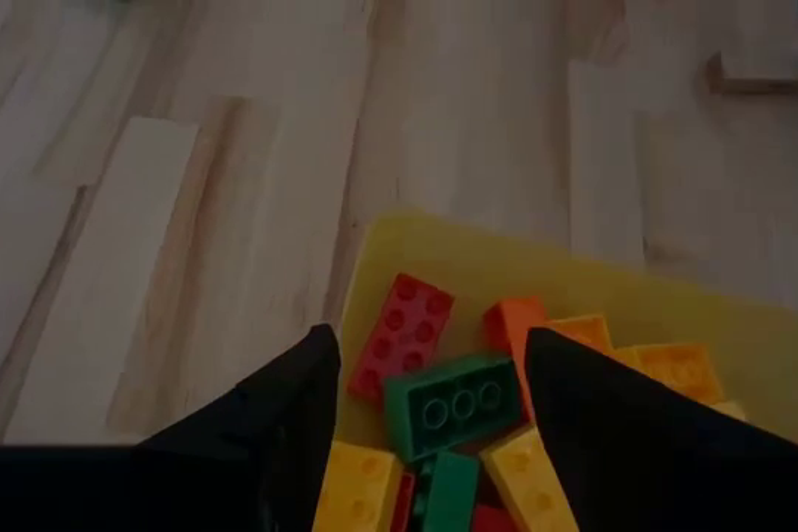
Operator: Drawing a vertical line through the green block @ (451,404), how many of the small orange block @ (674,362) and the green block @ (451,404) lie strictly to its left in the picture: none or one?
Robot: none
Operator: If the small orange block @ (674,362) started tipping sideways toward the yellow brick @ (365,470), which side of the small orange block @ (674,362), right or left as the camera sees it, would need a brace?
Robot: left
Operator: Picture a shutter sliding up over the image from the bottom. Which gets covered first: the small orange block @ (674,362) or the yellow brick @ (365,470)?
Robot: the yellow brick
